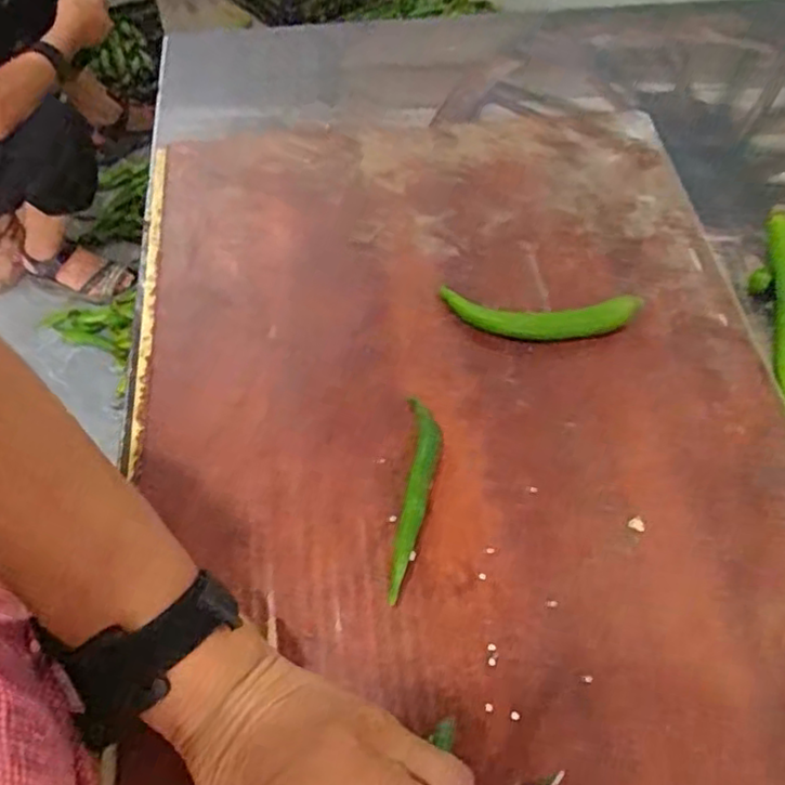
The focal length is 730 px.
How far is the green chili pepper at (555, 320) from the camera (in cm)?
49.0
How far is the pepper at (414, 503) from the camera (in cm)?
42.2
